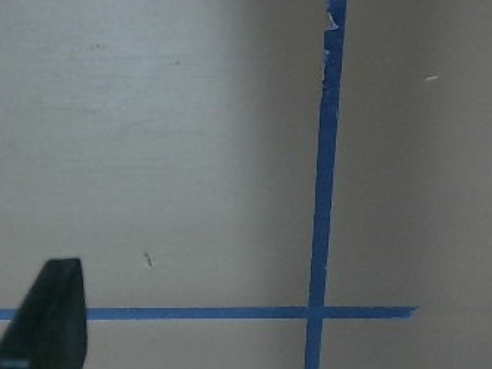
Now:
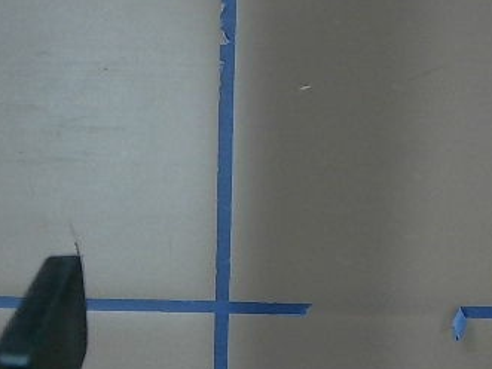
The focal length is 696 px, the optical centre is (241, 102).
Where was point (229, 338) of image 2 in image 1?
[322, 343]
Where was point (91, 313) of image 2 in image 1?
[161, 321]
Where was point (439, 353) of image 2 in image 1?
out of view
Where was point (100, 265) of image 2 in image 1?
[174, 275]
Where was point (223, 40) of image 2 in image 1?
[330, 25]
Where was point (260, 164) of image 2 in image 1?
[369, 166]
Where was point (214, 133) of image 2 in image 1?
[314, 134]
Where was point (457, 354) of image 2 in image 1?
out of view
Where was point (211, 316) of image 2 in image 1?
[303, 321]
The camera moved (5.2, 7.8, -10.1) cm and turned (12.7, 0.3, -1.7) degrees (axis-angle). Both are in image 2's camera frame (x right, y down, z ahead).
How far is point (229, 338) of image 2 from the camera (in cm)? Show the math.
Match in image 1: (322, 343)
Lens distortion: small
Without the rotation = (322, 343) rotated by (-12.7, -0.3, 1.7) degrees = (317, 536)
Disparity in y = 536 - 338 = 198 px
Pixels from centre = 536 - 102 = 434 px
Depth = (focal length · move down - pixels from centre · move ahead) / disparity = (696 · 7.8 - 434 · (-10.1)) / 198 = (5428.8 - (-4383.4)) / 198 = 9812.2 / 198 = 49.6 cm
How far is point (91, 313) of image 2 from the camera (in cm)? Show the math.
Match in image 1: (161, 321)
Lens distortion: small
Without the rotation = (161, 321) rotated by (-12.7, -0.3, 1.7) degrees = (139, 504)
Disparity in y = 504 - 313 = 191 px
Pixels from centre = 504 - 102 = 402 px
Depth = (focal length · move down - pixels from centre · move ahead) / disparity = (696 · 7.8 - 402 · (-10.1)) / 191 = (5428.8 - (-4060.2)) / 191 = 9489 / 191 = 49.7 cm
